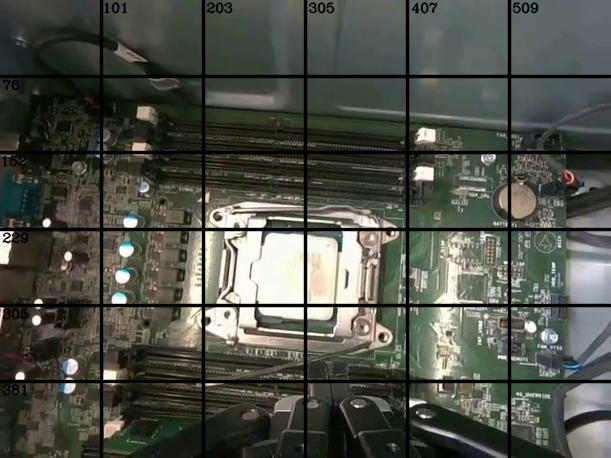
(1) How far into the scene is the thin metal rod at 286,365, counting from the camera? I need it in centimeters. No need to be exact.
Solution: 20 centimeters
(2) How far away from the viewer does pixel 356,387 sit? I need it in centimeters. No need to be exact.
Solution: 19 centimeters
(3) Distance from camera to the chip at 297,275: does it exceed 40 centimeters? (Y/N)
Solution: N
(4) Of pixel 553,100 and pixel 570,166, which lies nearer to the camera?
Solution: pixel 553,100
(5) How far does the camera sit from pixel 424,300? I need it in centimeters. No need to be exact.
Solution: 20 centimeters
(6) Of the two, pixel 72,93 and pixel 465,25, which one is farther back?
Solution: pixel 72,93
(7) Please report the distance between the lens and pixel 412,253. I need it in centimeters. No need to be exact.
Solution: 20 centimeters
